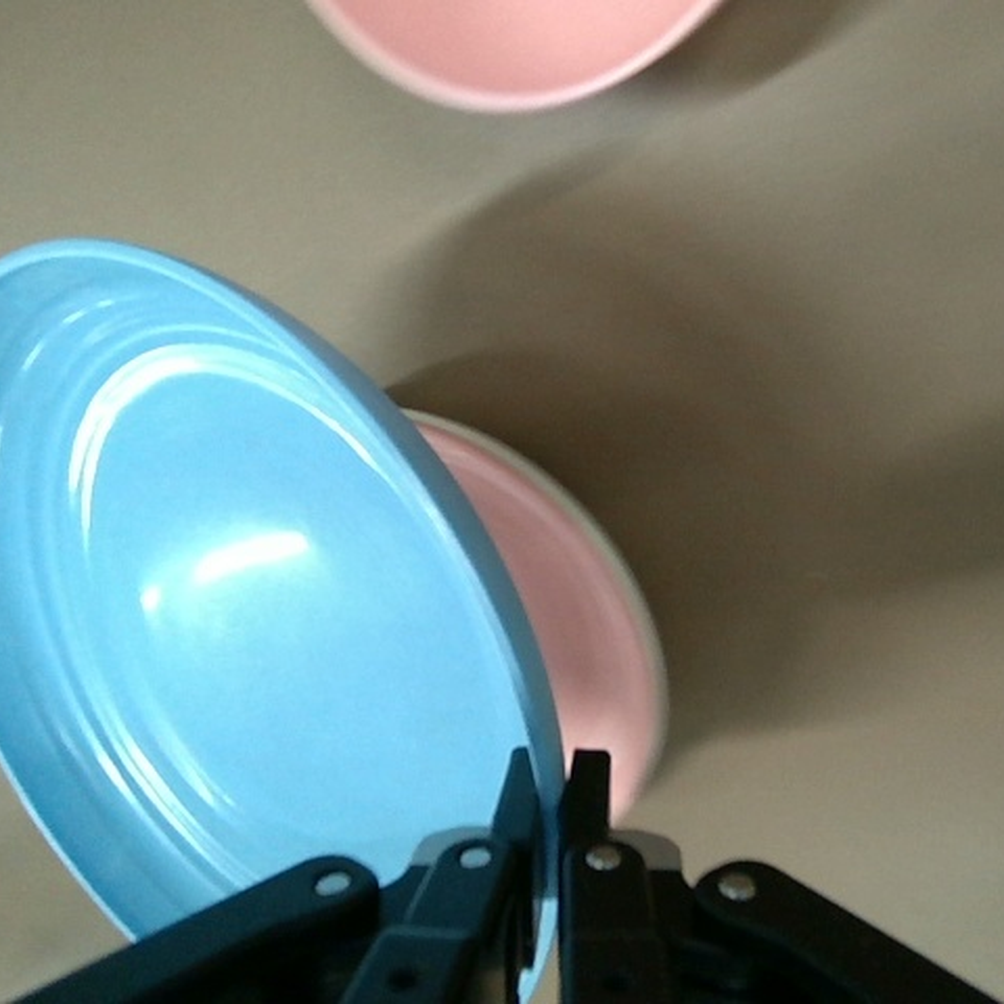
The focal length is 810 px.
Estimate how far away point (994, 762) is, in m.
0.278
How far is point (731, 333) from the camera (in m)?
0.249
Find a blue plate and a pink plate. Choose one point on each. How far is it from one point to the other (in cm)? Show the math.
Blue plate: pixel (216, 607), depth ≈ 19.4 cm
Pink plate: pixel (572, 607), depth ≈ 29.4 cm
Difference in the image plane ≈ 8.1 cm
Depth difference = 29.4 − 19.4 = 10.0 cm
Straight-line distance = √(difference in the image plane² + depth difference²) = √(8.1² + 10.0²) = 12.9 cm
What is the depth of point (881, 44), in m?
0.205
